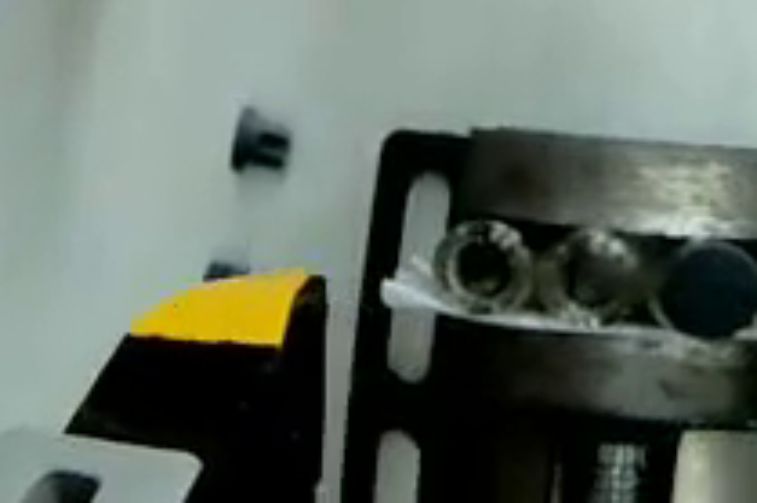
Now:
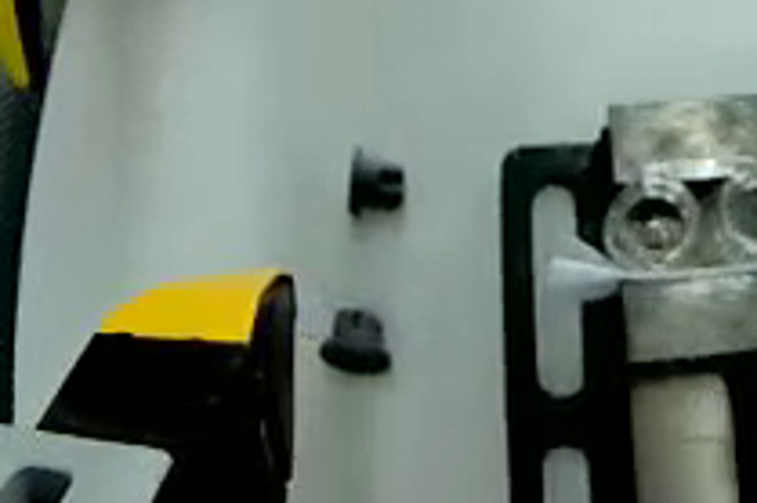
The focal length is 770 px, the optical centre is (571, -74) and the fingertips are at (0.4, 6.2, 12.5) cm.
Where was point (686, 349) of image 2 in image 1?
[503, 389]
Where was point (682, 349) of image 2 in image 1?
[500, 388]
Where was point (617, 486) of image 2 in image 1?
[441, 480]
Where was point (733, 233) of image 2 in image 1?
[564, 293]
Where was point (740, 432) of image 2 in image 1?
[554, 472]
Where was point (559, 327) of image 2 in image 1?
[412, 316]
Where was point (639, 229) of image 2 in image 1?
[467, 270]
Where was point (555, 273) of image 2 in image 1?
[390, 291]
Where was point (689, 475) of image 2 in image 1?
[501, 496]
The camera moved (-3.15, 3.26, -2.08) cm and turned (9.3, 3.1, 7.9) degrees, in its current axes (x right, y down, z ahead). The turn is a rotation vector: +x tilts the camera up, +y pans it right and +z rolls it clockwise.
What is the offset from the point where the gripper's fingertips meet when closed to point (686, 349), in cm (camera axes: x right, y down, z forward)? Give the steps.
Same point in image 1: (503, 389)
Lens distortion: too large to triangulate
Depth by eye ~ 14.3 cm
Right of the camera ~ 2.4 cm
Down from the camera ~ 8.9 cm
From the fingertips = (right, down, depth) - fingertips = (2.4, 8.9, 14.3) - (0.4, 6.2, 12.5) = (2.0, 2.7, 1.8) cm
Between the fingers? no
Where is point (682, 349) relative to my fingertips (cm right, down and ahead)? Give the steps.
Same point in image 1: (500, 388)
Lens distortion: too large to triangulate
Depth by eye ~ 14.3 cm
Right of the camera ~ 2.3 cm
Down from the camera ~ 8.9 cm
From the fingertips = (right, down, depth) - fingertips = (2.3, 8.9, 14.3) - (0.4, 6.2, 12.5) = (1.9, 2.7, 1.8) cm
Between the fingers? no
